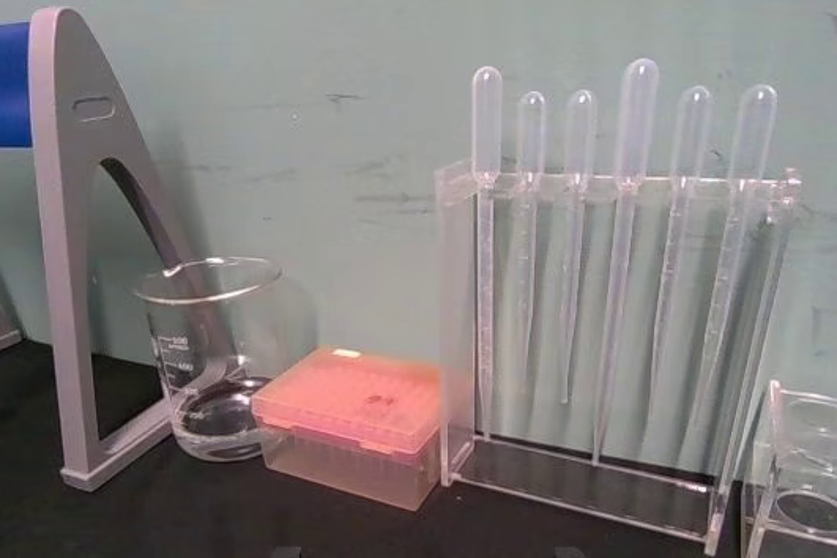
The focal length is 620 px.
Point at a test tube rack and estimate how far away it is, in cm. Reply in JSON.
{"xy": [539, 396], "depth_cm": 39.6}
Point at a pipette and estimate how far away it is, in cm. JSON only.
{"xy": [639, 93], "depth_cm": 29.0}
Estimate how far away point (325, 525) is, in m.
0.355
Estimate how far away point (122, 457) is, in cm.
41.1
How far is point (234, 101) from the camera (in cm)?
41.1
